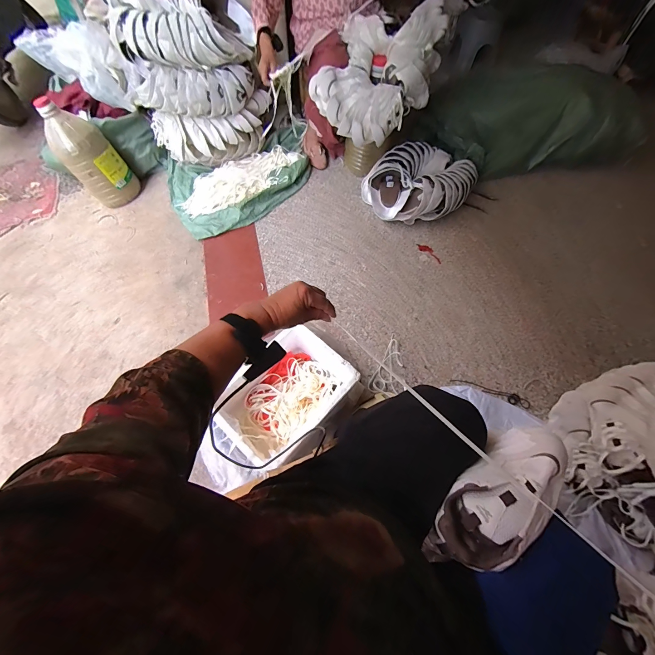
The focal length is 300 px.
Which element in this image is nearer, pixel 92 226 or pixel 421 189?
pixel 421 189

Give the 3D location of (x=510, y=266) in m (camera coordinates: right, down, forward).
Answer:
(0.713, -0.240, 1.189)

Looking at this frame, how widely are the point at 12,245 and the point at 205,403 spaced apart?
1.744 metres

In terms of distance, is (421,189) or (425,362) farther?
(421,189)

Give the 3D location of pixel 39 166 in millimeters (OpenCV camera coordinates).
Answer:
(-1525, -855, 1613)

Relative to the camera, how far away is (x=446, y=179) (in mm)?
1190

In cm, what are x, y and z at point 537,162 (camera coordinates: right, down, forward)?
(96.5, -75.8, 139.9)

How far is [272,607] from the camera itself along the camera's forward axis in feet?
0.658

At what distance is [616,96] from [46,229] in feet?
8.362

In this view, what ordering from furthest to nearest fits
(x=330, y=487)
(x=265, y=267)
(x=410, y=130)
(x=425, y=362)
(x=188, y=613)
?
(x=410, y=130)
(x=265, y=267)
(x=425, y=362)
(x=330, y=487)
(x=188, y=613)

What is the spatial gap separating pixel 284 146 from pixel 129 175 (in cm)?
70.9

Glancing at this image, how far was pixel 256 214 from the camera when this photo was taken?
1285 millimetres

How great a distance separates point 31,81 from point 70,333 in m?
1.727

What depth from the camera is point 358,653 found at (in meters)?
0.214

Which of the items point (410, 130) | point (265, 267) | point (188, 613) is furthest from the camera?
point (410, 130)

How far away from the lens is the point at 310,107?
1212mm

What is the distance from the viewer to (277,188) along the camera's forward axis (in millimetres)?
1336

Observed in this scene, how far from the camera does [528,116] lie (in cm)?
136.9

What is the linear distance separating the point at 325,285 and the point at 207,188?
71.4 centimetres

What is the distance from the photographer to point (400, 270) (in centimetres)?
117.9

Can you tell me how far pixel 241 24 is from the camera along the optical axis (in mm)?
1195

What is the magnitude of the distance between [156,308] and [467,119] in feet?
5.397

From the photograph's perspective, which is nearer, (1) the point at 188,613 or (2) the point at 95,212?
(1) the point at 188,613
